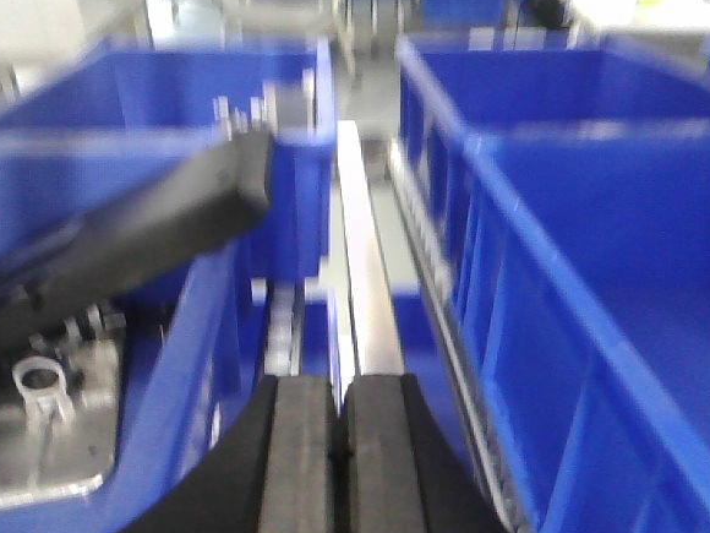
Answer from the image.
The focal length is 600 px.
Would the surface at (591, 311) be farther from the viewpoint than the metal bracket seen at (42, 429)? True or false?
False
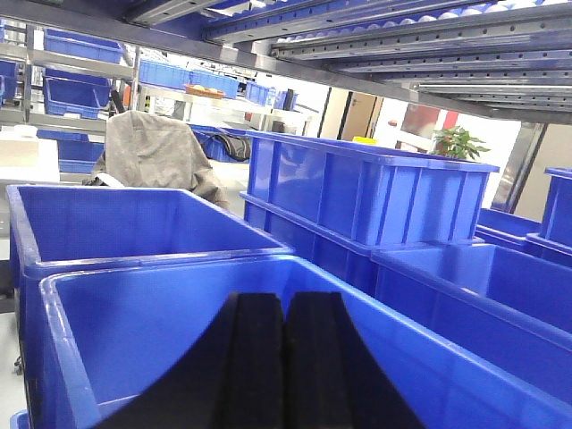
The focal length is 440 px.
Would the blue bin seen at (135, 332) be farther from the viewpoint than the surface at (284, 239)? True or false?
False
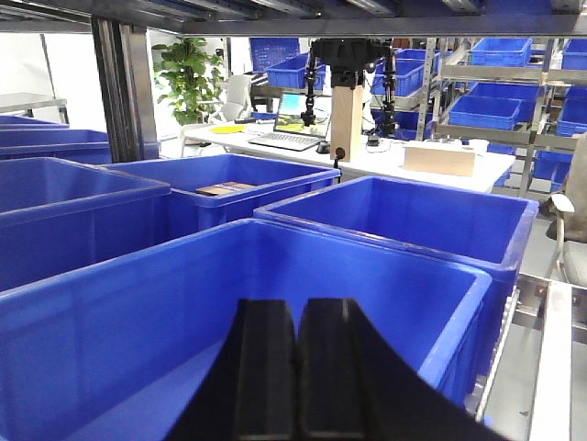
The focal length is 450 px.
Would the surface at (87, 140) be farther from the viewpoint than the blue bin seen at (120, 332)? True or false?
True
